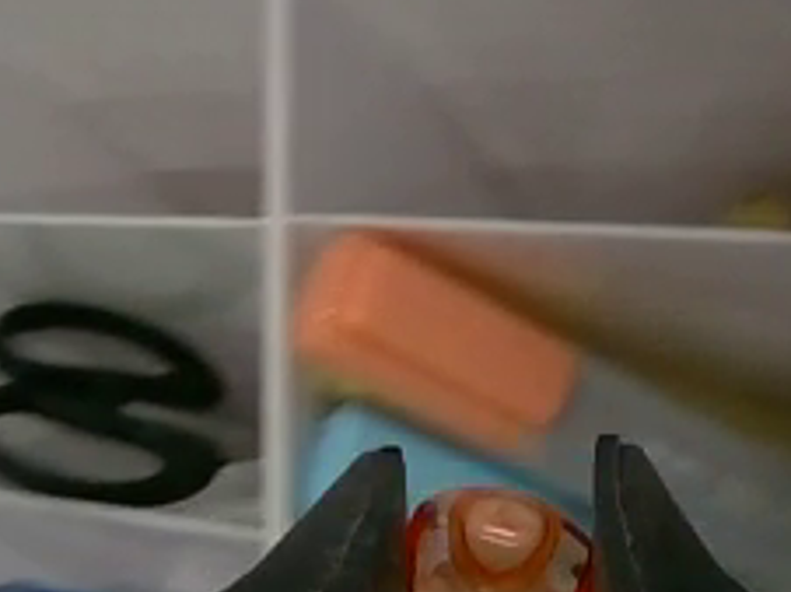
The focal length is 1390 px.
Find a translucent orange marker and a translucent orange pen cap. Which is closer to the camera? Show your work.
Translucent orange marker: pixel (495, 558), depth ≈ 14.9 cm
Translucent orange pen cap: pixel (393, 327), depth ≈ 21.9 cm
Depths: 14.9 < 21.9
Closer: translucent orange marker
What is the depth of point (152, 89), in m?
0.298
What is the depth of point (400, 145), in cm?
26.5
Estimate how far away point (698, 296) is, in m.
0.222
